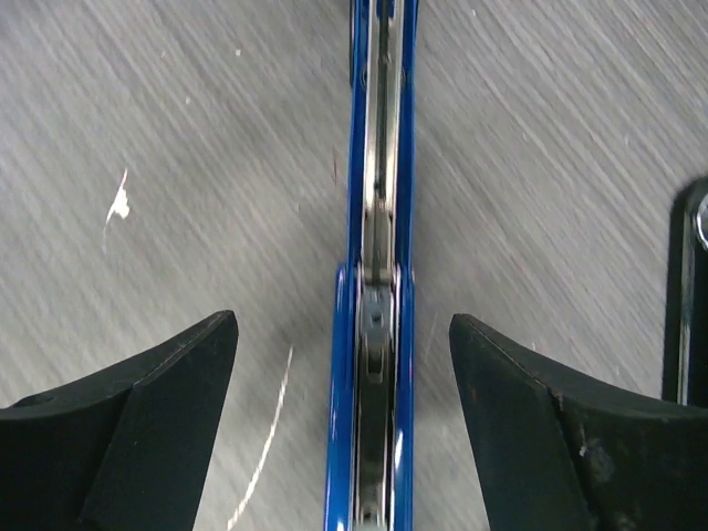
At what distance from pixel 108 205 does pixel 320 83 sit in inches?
4.14

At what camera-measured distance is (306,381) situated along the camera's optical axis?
18.1 centimetres

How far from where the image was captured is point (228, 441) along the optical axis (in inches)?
7.13

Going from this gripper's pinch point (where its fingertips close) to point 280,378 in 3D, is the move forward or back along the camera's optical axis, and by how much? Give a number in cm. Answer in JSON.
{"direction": "forward", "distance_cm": 3.2}

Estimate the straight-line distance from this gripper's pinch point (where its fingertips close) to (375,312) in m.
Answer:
0.014

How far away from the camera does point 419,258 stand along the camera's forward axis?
0.597 ft

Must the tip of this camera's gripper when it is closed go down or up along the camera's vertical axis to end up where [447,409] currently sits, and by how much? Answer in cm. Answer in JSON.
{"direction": "down", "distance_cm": 4.0}

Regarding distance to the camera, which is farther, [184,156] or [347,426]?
[184,156]

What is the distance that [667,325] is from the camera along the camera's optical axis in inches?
7.02

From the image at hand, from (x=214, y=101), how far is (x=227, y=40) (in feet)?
0.090

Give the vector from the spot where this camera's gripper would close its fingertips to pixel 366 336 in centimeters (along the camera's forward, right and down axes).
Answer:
(0.5, 0.9, 0.6)

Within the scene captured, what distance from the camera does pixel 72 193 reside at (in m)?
0.187

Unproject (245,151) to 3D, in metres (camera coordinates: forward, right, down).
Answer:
(0.186, -0.044, -0.051)

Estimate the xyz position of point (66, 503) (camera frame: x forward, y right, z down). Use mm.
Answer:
(65, -42, 35)

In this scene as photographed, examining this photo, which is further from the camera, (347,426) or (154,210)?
(154,210)

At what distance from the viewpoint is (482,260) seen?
18.1cm

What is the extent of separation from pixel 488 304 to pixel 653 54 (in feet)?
0.419

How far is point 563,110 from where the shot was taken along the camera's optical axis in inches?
7.20

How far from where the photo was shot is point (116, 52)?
189mm

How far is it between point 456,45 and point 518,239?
8.7 centimetres

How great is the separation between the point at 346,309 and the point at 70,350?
4.82 inches

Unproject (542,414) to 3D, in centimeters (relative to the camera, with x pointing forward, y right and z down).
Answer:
(8.1, 3.6, 2.7)

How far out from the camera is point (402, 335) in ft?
0.514

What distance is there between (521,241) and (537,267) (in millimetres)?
12
